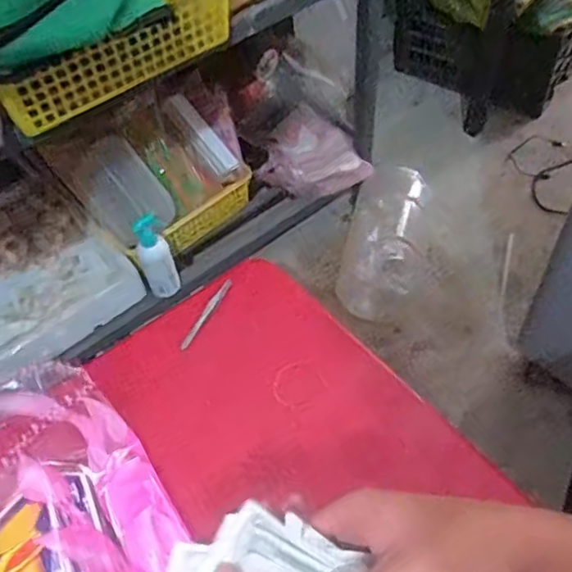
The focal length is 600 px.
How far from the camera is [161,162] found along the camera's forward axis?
106.6 centimetres

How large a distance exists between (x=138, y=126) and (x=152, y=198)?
0.130 meters

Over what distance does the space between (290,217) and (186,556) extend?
3.094ft

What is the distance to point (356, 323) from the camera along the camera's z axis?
1.135 meters

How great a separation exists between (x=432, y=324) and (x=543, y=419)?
0.250m

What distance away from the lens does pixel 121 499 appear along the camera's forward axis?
46.9 cm

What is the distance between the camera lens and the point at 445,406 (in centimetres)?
108.4

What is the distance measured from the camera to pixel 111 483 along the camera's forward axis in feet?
1.565

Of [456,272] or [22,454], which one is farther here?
[456,272]

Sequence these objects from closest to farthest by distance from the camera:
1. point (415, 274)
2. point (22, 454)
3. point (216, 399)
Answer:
point (22, 454) < point (216, 399) < point (415, 274)

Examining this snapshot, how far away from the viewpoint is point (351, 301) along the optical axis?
1.171 meters

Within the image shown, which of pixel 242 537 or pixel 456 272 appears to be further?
pixel 456 272

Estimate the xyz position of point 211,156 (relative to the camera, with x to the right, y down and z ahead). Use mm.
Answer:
(-142, -247, 1146)

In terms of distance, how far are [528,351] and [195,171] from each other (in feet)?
2.255

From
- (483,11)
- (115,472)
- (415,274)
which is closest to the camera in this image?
(115,472)

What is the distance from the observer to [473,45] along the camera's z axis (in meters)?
1.386

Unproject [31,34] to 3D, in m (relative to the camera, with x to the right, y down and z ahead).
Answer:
(-0.241, -0.238, 0.567)

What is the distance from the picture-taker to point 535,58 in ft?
4.383

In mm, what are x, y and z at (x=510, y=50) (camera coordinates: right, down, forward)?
(497, -520, 1323)

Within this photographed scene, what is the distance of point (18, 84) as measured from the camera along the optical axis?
2.084 feet

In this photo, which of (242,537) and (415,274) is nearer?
(242,537)

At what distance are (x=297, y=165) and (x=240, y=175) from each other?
0.129 meters

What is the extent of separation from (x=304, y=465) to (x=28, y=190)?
2.864ft
